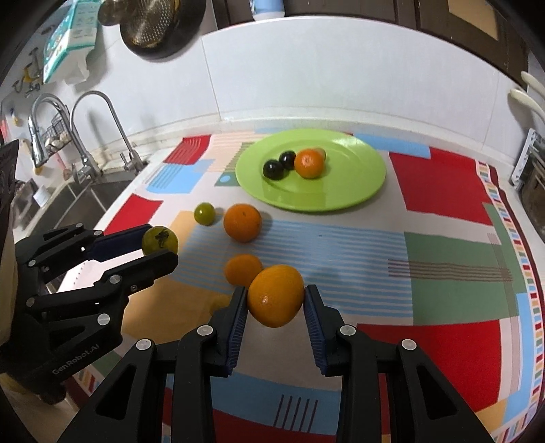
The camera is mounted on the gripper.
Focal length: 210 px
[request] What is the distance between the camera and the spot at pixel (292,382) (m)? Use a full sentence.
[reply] From the lens, the spot at pixel (292,382) is about 0.13 m away.
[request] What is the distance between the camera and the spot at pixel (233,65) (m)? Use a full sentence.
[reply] From the lens, the spot at pixel (233,65) is about 0.29 m away.
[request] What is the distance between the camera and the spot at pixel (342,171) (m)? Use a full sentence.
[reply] From the lens, the spot at pixel (342,171) is about 0.28 m away.
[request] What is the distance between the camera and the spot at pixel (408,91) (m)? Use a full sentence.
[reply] From the lens, the spot at pixel (408,91) is about 0.25 m away.
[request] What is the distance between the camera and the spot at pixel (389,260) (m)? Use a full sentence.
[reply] From the lens, the spot at pixel (389,260) is about 0.19 m away.
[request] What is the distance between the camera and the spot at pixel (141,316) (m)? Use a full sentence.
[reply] From the lens, the spot at pixel (141,316) is about 0.18 m away.
